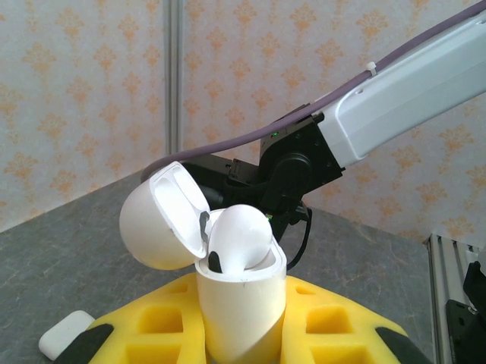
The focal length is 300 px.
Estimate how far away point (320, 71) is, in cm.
66.0
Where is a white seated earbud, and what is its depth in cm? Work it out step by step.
Location: (240, 239)
Edges: (217, 255), (265, 217)
Apparent span = √((265 − 217)² + (255 − 217)²) = 61 px
Actual span ≈ 1.4 cm
Distance from the camera = focal length × actual span ÷ apparent span = 300 × 1.4 ÷ 61 = 6.9 cm
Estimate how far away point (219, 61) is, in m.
0.765
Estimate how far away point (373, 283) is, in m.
0.513
